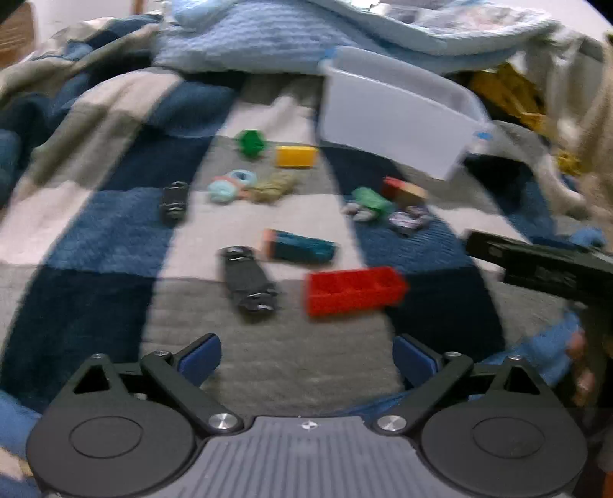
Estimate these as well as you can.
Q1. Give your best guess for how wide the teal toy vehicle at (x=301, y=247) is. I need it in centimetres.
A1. 2.2 cm.

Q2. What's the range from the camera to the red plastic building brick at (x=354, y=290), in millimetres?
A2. 213 mm.

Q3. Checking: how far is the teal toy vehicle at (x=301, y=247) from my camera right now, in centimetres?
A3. 23.4 cm.

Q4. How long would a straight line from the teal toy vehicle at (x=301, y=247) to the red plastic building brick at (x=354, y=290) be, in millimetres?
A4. 57 mm.

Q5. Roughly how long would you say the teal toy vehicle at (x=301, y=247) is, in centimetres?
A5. 5.8 cm.

